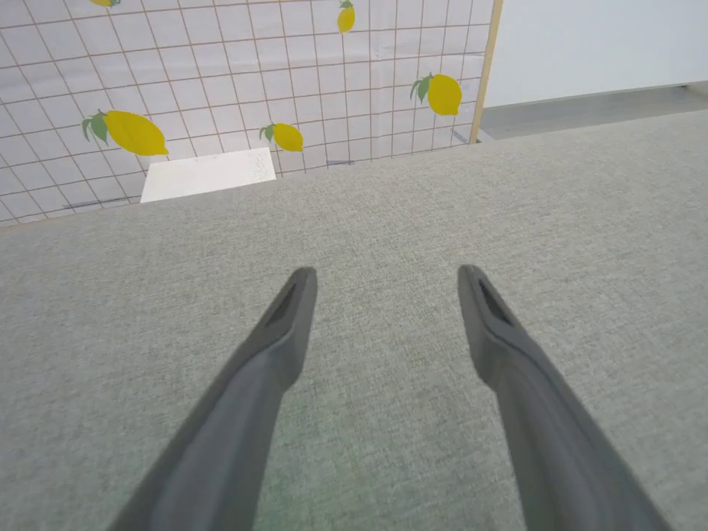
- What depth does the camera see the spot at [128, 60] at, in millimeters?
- About 527 mm.
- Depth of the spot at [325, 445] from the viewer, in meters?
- Looks like 0.117 m.
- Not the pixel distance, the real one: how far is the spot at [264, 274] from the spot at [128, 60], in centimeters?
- ~55.2 cm
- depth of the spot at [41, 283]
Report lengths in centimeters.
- 17.7 cm, roughly.
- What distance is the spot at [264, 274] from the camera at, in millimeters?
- I'd say 171 mm.
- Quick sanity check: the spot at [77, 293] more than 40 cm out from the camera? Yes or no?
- no
